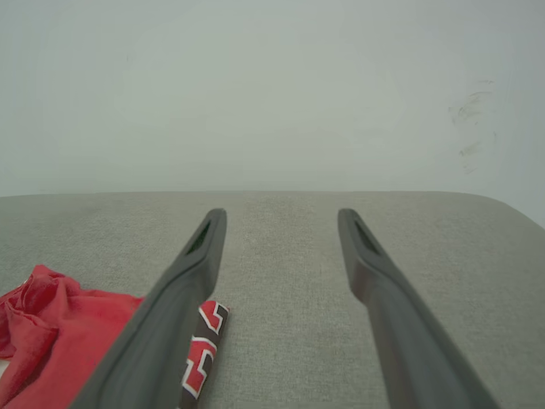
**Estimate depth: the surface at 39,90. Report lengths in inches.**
That's 26.7 inches.

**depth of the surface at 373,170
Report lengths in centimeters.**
About 65.2 centimeters from the camera.

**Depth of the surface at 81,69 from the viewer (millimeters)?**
643 millimeters from the camera.

